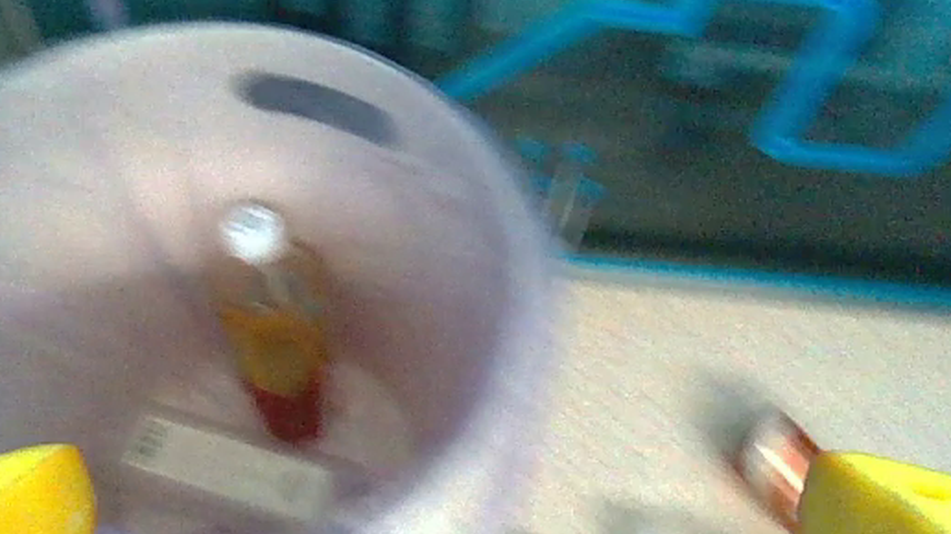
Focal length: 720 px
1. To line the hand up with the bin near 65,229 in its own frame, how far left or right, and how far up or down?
20.0 centimetres to the left, 9.9 centimetres down
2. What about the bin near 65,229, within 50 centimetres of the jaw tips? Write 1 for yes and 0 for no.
1
